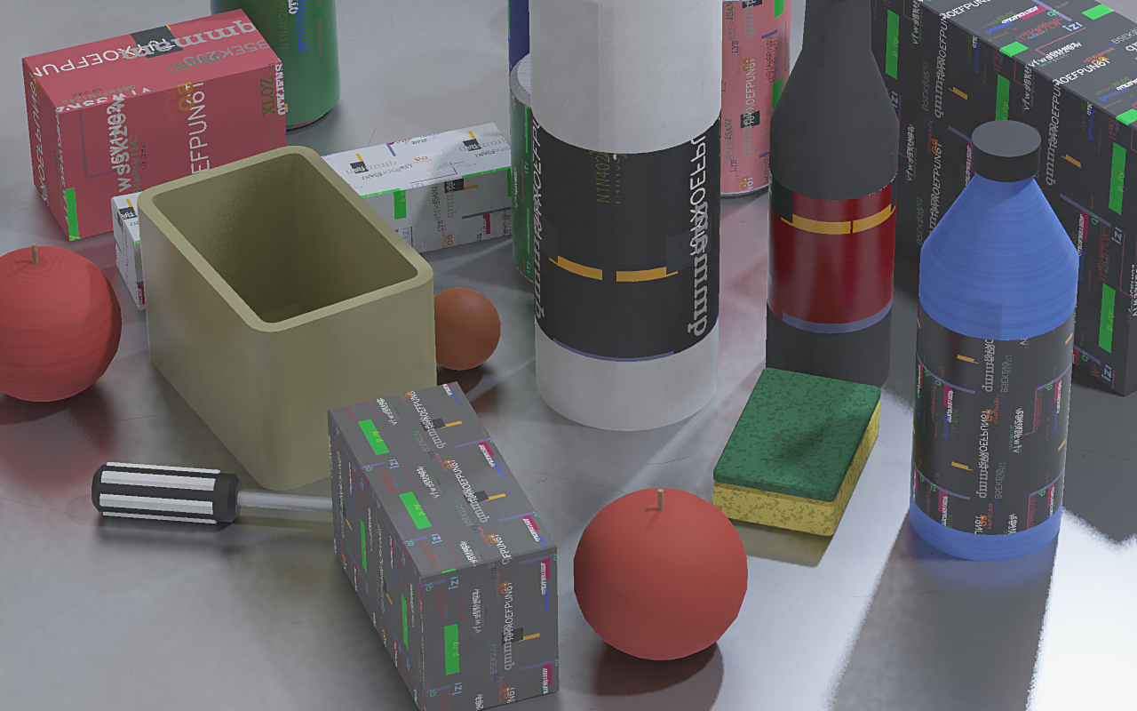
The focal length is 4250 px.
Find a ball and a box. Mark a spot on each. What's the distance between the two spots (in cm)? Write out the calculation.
Ball: pixel (465, 328), depth ~ 203.1 cm
Box: pixel (148, 113), depth ~ 213.2 cm
Difference across the image ~ 19.4 cm
Depth difference = 213.2 - 203.1 = 10.1 cm
Straight-line distance = sqrt(difference across the image**2 + depth difference**2) = sqrt(19.4**2 + 10.1**2) = 21.9 cm
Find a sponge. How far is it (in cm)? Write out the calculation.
Location: (797, 451)
Edge pixels: (729, 438), (864, 463)
Size in the image = sqrt((864 - 729)**2 + (463 - 438)**2) = 137 px
Physical size ~ 6.5 cm
Depth = focal length * physical size / size in the image = 4250 * 6.5 / 137 = 201.6 cm
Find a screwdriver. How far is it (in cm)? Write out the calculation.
Location: (184, 494)
Edge pixels: (91, 487), (331, 505)
Size in the image = sqrt((331 - 91)**2 + (505 - 487)**2) = 241 px
Physical size ~ 11.1 cm
Depth = focal length * physical size / size in the image = 4250 * 11.1 / 241 = 195.7 cm
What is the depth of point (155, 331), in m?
2.048
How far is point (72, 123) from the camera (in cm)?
211.7
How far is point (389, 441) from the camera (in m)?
1.873
